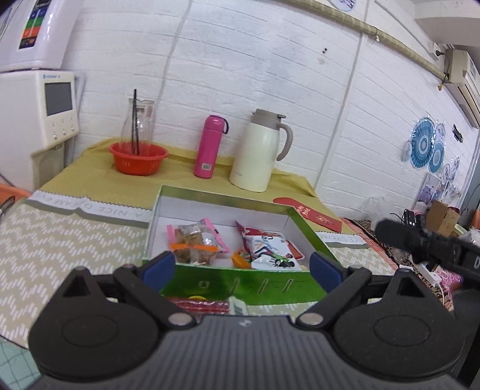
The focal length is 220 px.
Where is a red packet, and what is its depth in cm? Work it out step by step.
Position in the image: (310, 214)
Edge pixels: (276, 198), (341, 228)
Size in the image = √((341 − 276)² + (228 − 198)²) = 72 px
Actual size ≈ 22.8 cm
Distance from the camera = focal length × actual size / size in the image = 220 × 22.8 / 72 = 69.7 cm
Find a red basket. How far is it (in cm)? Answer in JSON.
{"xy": [130, 164], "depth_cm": 54.0}
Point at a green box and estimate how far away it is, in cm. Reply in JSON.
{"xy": [177, 206], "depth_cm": 42.0}
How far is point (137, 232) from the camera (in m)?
0.357
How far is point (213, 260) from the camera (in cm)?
34.1
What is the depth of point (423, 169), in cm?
108.1
